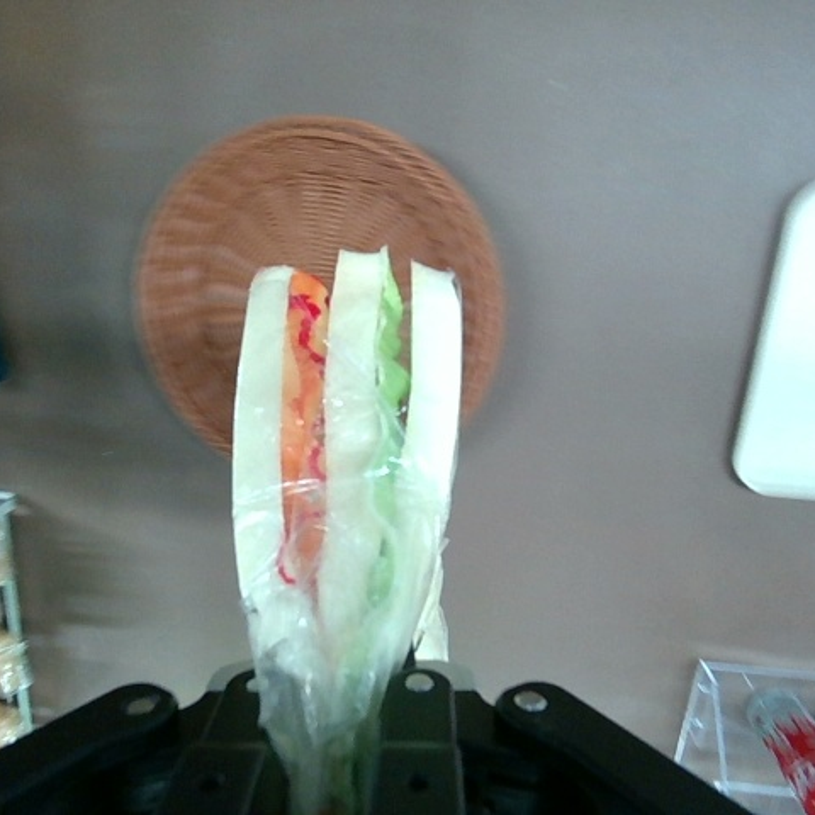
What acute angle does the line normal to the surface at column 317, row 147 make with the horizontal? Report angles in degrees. 37 degrees.
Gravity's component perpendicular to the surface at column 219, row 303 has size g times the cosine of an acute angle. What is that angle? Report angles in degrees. 1 degree.
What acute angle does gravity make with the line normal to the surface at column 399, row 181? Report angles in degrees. 54 degrees.
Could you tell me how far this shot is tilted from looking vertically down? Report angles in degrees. 17 degrees.
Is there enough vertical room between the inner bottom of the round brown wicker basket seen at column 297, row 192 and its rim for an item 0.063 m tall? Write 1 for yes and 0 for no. 0
